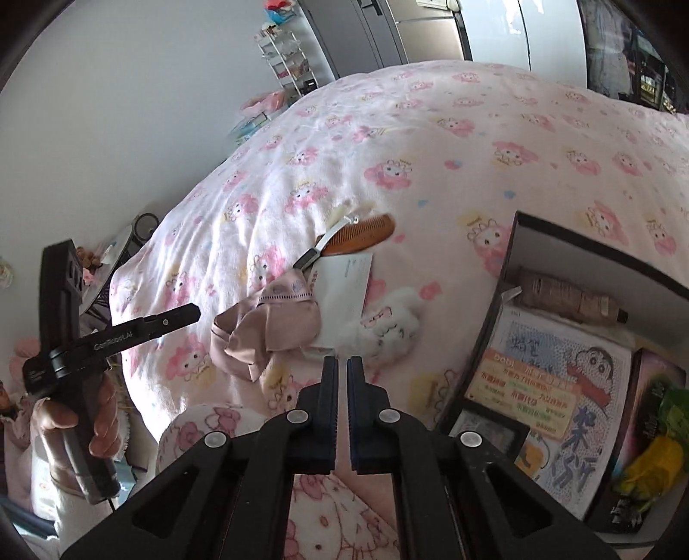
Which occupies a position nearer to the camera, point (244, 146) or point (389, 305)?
point (389, 305)

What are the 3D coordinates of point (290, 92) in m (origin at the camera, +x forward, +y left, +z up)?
(1.791, 0.433, 1.762)

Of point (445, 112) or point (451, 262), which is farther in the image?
point (445, 112)

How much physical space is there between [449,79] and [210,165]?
1.816 m

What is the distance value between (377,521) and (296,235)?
15.80 inches

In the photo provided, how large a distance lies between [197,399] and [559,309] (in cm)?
44.0

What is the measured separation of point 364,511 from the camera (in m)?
0.172

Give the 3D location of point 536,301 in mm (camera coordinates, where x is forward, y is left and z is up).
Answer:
(215, -196, -6)

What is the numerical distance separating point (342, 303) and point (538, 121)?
0.597 meters

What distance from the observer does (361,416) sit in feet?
0.272

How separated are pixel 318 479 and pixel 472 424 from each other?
0.136m

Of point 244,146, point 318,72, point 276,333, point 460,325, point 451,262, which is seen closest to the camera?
point 460,325

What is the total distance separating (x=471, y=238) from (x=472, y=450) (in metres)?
0.304

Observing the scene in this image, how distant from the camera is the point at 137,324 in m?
0.167

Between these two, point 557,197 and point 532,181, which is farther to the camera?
point 532,181

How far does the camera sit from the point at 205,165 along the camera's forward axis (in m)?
1.698

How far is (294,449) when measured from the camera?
0.225ft

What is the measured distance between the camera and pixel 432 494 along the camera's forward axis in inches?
1.84

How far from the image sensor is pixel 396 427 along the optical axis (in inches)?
2.87

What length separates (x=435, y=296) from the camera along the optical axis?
0.288 metres

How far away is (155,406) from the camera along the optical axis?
0.963 ft

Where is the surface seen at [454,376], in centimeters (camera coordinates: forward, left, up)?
(24.0, -11.3, -8.1)

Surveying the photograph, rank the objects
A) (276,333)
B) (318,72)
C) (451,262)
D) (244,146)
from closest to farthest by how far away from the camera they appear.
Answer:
(451,262) < (276,333) < (244,146) < (318,72)
